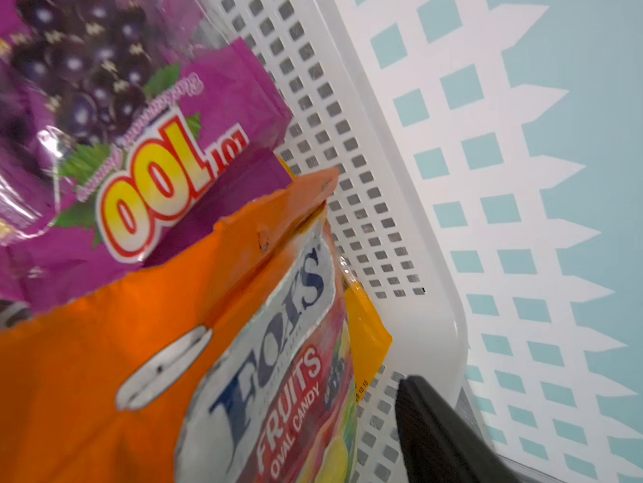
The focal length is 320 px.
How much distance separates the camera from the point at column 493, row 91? around 296 millimeters
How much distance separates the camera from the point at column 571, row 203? around 313 millimeters
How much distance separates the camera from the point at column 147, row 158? around 114 millimeters
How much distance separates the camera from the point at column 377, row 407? around 214 millimeters
